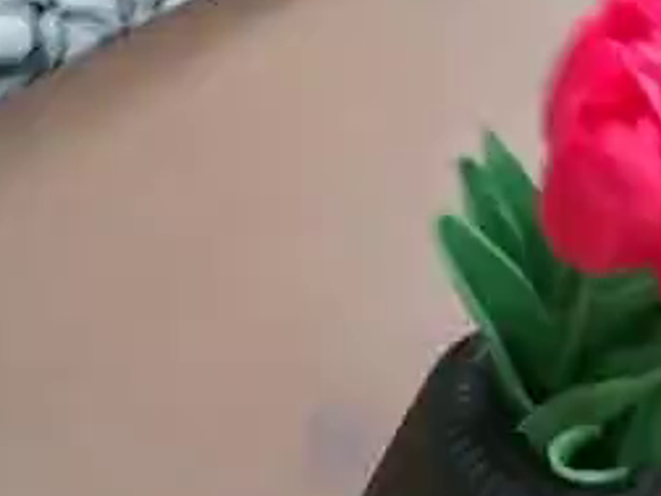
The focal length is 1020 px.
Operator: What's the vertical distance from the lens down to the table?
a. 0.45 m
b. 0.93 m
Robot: a
